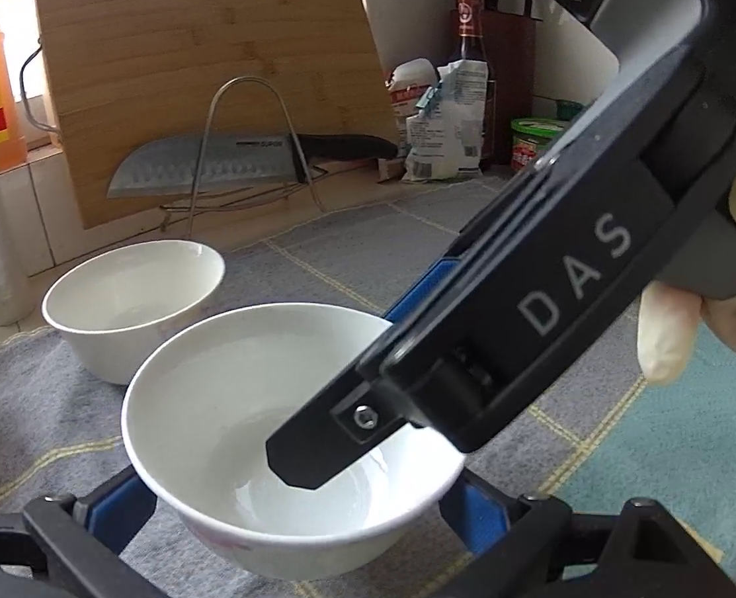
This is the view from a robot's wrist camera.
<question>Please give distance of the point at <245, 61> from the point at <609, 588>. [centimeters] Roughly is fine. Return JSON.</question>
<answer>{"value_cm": 47}</answer>
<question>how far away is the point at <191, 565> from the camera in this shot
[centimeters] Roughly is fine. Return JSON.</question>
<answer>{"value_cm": 17}</answer>
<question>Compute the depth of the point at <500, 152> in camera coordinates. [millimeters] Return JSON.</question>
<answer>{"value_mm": 672}</answer>
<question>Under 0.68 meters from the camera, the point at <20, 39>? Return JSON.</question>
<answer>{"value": true}</answer>
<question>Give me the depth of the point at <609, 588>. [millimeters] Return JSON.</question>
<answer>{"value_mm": 58}</answer>
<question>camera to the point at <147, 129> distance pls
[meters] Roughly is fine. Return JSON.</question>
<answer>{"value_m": 0.36}</answer>
